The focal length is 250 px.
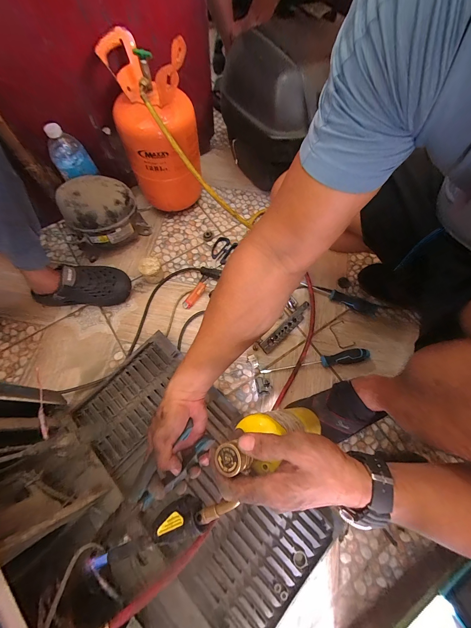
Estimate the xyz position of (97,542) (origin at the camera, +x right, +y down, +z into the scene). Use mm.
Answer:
(-183, 304, 336)

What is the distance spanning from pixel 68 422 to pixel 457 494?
1.911 ft

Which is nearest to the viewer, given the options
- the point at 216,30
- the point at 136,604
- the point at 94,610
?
the point at 136,604

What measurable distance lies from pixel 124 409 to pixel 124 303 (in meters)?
0.268

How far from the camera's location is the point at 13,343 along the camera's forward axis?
63.1cm

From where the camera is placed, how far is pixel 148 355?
587 mm

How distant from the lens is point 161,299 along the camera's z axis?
67.2 cm

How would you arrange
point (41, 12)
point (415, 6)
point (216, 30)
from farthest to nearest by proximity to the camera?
point (216, 30) > point (41, 12) > point (415, 6)

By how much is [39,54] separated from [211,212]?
1.571 ft

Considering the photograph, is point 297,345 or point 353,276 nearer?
point 297,345

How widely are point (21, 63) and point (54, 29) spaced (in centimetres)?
16.1

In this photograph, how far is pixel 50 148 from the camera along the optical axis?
0.592 meters

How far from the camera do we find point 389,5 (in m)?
0.151

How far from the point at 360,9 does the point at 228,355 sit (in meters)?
0.338

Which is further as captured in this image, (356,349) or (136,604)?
(356,349)

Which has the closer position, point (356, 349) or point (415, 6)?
point (415, 6)

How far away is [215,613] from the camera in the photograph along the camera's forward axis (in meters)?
0.438

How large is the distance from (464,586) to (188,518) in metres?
0.433

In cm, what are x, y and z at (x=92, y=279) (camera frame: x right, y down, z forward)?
(-35.6, -8.5, 62.8)

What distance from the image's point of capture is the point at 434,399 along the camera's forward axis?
0.256m

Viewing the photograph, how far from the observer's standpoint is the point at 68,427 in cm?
47.7

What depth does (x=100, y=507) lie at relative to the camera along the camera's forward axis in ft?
1.338

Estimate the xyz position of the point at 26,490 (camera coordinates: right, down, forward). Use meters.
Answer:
(-0.281, 0.237, 0.340)
